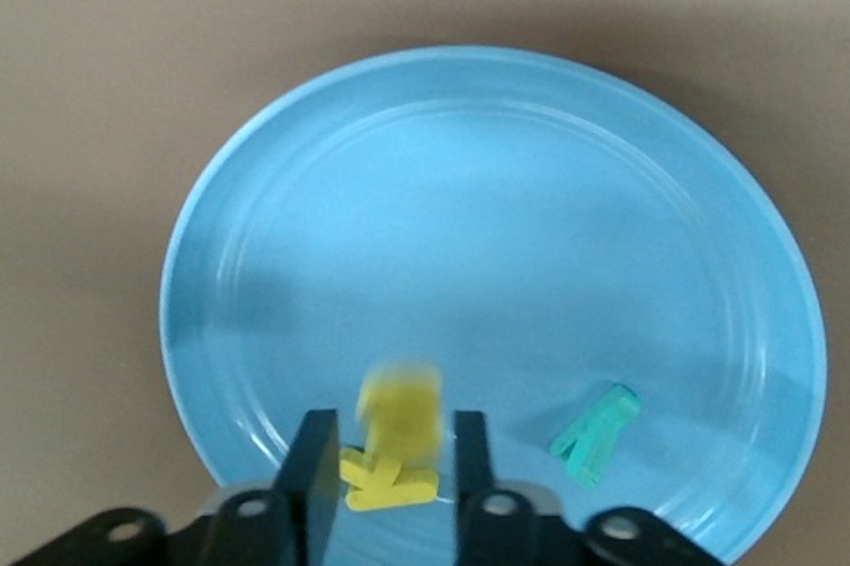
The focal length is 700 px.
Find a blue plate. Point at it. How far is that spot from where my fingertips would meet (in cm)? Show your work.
Where the fingertips would meet: pixel (393, 450), depth ≈ 16.4 cm
Blue plate: pixel (500, 216), depth ≈ 20.8 cm
Ahead = object depth - fingertip depth = 20.8 - 16.4 = 4.4 cm
Right of the fingertips ≈ 2.9 cm
Down from the fingertips ≈ -5.4 cm
Total distance = √(ahead² + right² + down²) = √(4.4² + 2.9² + (-5.4)²) = 7.5 cm
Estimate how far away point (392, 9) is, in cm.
20.2
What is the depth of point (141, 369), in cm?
25.9
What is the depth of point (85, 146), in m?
0.234
